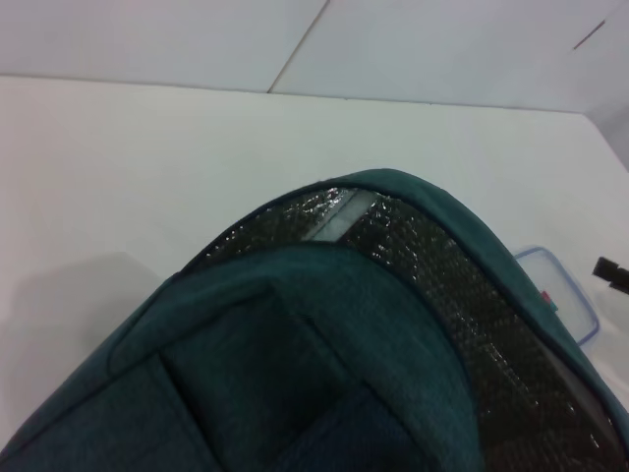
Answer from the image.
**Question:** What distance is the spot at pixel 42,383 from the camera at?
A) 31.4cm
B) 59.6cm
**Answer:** A) 31.4cm

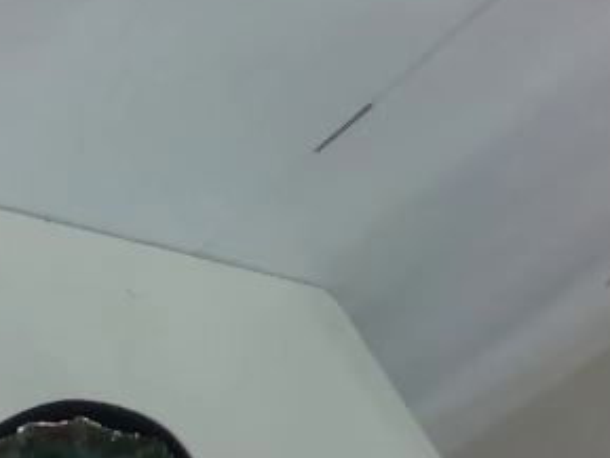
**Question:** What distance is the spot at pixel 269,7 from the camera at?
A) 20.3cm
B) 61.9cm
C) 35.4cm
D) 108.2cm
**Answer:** B) 61.9cm

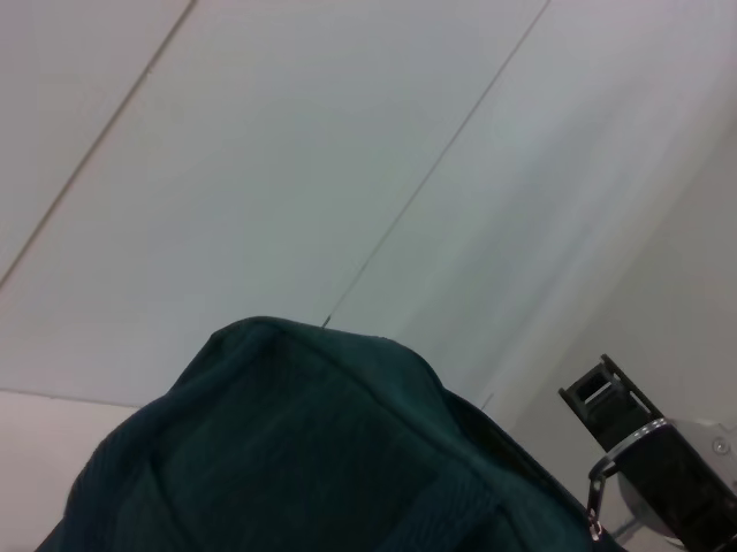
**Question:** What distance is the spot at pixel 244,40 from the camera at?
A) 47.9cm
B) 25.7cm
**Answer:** A) 47.9cm

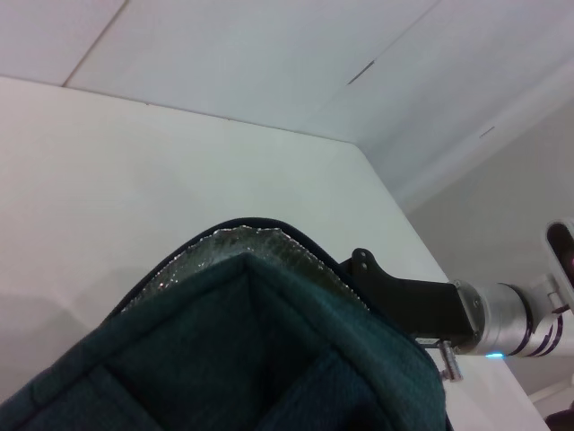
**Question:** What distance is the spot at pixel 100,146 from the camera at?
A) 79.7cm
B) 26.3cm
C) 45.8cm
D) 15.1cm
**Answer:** C) 45.8cm

